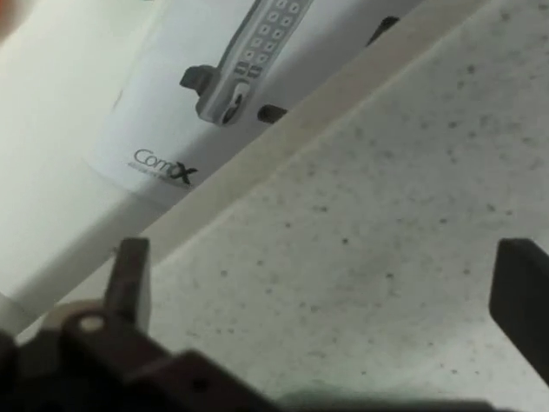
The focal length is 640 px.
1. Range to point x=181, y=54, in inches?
Close to 12.9 inches.
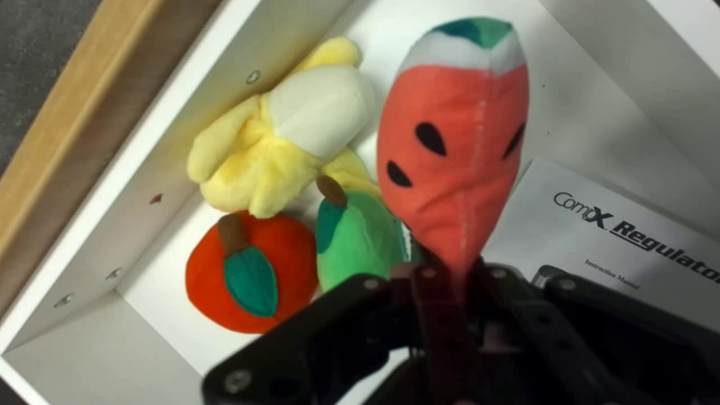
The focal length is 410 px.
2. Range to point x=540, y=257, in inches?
Close to 10.0 inches.
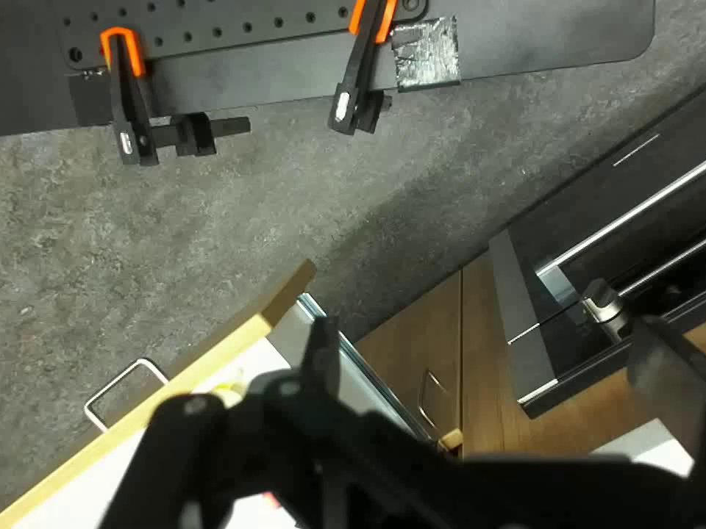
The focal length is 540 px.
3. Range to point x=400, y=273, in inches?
Close to 50.6 inches.
